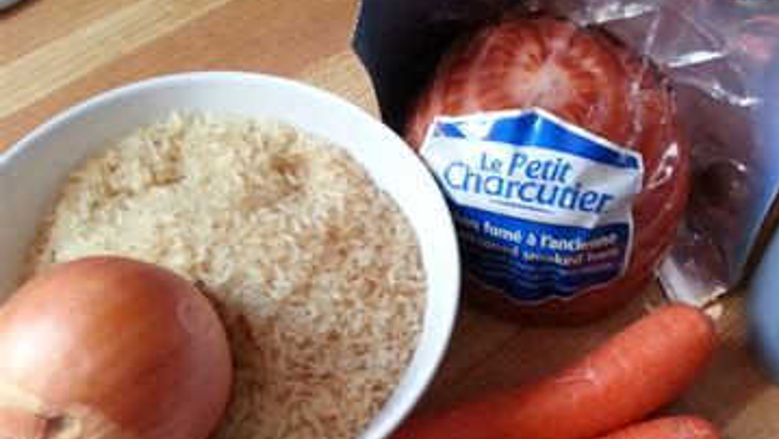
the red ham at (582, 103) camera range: 51.8 centimeters
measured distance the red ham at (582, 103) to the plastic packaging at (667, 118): 3.4 centimeters
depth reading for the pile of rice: 50.6 centimeters
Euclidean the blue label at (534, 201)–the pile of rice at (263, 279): 9.3 centimeters
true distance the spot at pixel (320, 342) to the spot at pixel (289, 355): 1.1 centimeters
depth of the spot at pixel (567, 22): 54.4 centimeters
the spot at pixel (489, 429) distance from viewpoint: 53.5 centimeters
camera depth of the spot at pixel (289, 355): 50.3 centimeters
